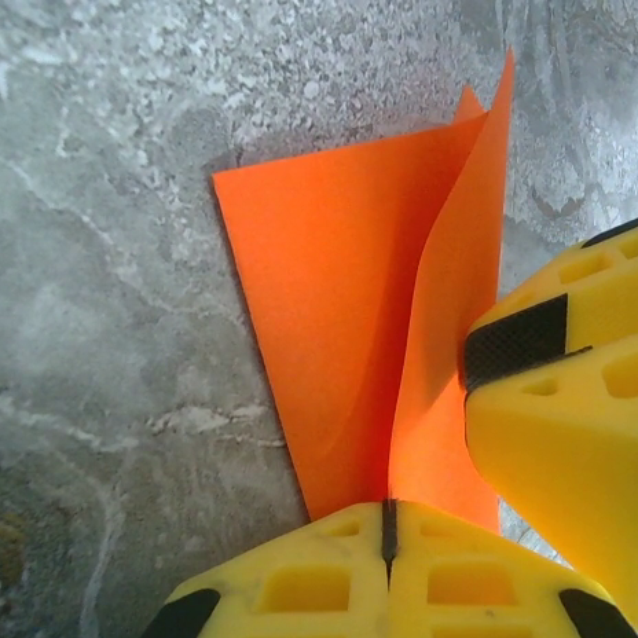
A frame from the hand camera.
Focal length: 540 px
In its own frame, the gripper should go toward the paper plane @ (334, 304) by 0.9 centimetres to the left and 3.7 centimetres up.
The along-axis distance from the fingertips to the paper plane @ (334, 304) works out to 1.3 centimetres.
